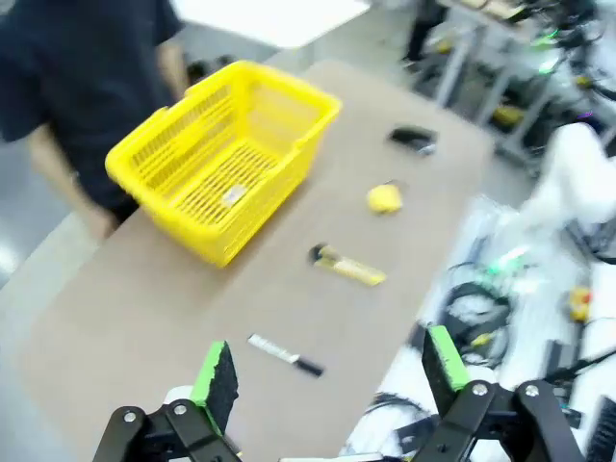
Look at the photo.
Operator: At what distance from the camera does the marker at pixel <286, 355> appear?
(a) 55.9cm (b) 33.2cm (c) 19.7cm (d) 11.7cm
Robot: (a)
Operator: Camera-to-spot at pixel <508, 201> range?
(a) 198.2cm (b) 431.0cm
Robot: (a)
Operator: i need the depth for the spot at pixel <468, 89>
(a) 258.3cm (b) 527.5cm
Robot: (a)
Operator: Give me the range from the camera to the spot at pixel <146, 38>.
(a) 31.6cm (b) 117.9cm (c) 61.0cm (d) 16.4cm
Robot: (c)
Operator: Depth order question: does the spot at pixel <517, 154> come after the spot at pixel <280, 229> going away from the camera?
(a) No (b) Yes
Robot: (b)
Operator: how far away is the spot at pixel <468, 89> from the marker at pixel <286, 355>
(a) 455.1cm (b) 285.1cm
Robot: (b)
Operator: Now find how far the spot at pixel <508, 201> is from the spot at pixel <146, 38>.
(a) 215.2cm (b) 148.8cm (c) 311.2cm (d) 450.1cm
Robot: (a)
Operator: Between the spot at pixel <298, 13> and the spot at pixel <349, 68>, which is further from where the shot was taken?
(a) the spot at pixel <349, 68> (b) the spot at pixel <298, 13>
Robot: (b)
